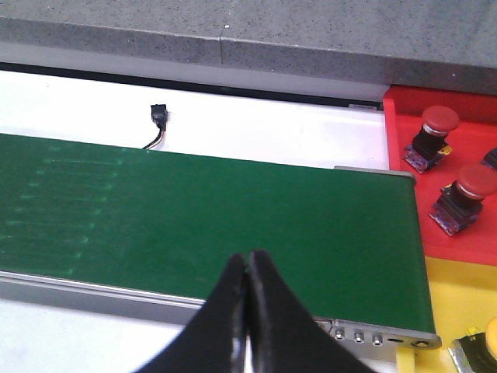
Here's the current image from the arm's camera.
Query: To get the red button near column 440, row 118 to the horizontal middle of the wrist-camera image, which way does it need to be moved sideways?
Result: Left
Query: In camera depth, does carrying the red button near column 440, row 118 to the yellow button near column 491, row 334 take it farther from the lens or closer to the lens?
Result: Closer
Query: If the gripper moves to the left, does it get farther from the yellow button near column 491, row 334?
Result: Yes
